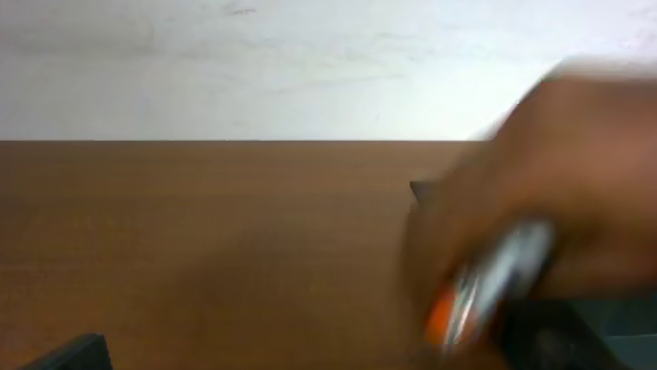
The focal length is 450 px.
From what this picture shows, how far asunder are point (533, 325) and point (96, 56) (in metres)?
0.565

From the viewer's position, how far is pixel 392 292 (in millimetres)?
371

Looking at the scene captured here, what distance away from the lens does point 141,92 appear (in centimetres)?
58.4

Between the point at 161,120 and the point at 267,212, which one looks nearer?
the point at 267,212

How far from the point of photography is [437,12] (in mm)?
574

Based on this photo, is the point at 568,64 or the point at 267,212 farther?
the point at 568,64

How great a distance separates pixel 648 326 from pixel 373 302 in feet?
0.706

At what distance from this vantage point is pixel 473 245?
0.521ft

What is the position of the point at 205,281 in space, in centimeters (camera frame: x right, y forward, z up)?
(-10.4, 37.3, -8.2)

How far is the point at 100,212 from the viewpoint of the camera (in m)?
0.455

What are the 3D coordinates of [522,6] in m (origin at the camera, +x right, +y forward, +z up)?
(0.251, 0.579, 0.231)

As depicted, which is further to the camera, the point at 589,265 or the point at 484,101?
the point at 484,101

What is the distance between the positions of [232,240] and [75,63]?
0.334 metres

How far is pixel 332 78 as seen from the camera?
603 mm

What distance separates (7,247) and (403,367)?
1.199ft

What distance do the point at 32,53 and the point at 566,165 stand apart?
2.033ft

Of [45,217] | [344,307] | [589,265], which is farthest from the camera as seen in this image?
[45,217]

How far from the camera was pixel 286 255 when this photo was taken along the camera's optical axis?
0.410 metres

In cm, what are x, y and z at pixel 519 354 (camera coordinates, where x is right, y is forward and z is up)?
(12.9, 29.5, -11.4)

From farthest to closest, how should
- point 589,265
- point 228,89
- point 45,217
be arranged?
point 228,89, point 45,217, point 589,265

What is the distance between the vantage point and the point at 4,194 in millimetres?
475

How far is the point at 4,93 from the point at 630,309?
716 millimetres

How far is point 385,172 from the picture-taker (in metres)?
0.567
